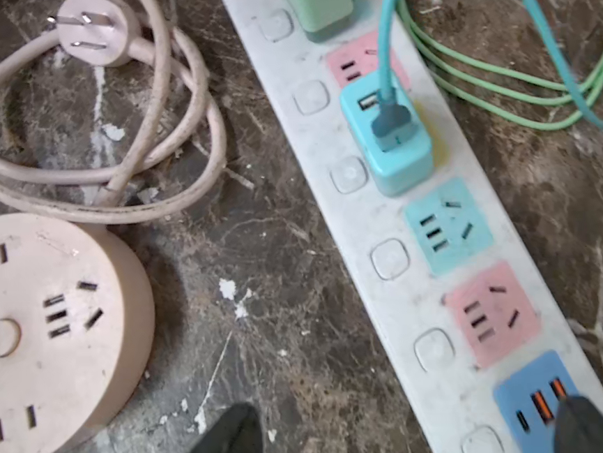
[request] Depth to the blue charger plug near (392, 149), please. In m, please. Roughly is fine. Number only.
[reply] 0.18
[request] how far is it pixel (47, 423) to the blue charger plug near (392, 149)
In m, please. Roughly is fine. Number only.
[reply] 0.18
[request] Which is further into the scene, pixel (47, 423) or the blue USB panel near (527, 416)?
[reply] pixel (47, 423)
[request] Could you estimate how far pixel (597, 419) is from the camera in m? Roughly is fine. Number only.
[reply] 0.08
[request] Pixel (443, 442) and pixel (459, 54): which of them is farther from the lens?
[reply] pixel (459, 54)
